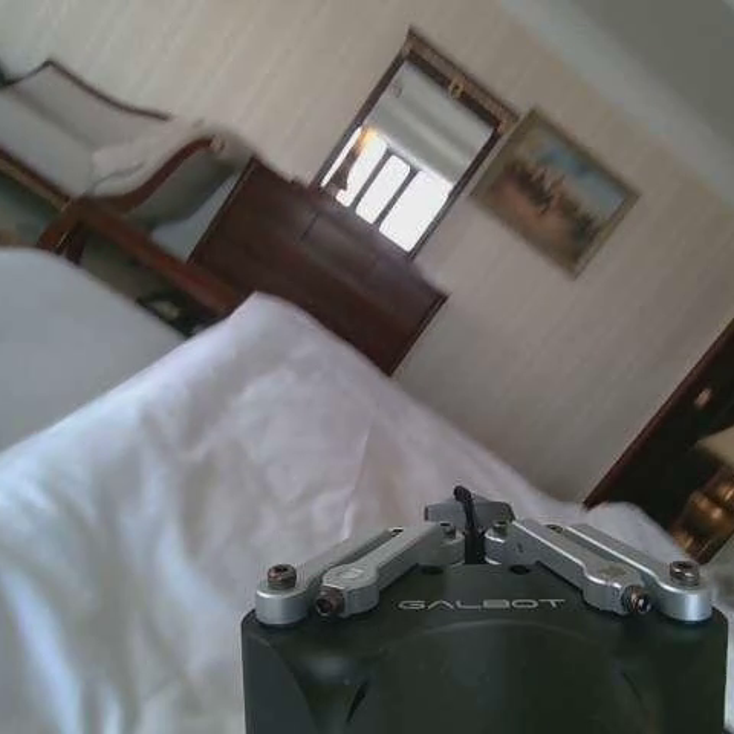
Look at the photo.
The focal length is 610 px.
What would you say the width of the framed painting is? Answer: roughly 0.79 metres
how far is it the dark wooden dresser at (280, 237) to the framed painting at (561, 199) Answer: Somewhere around 1.62 metres.
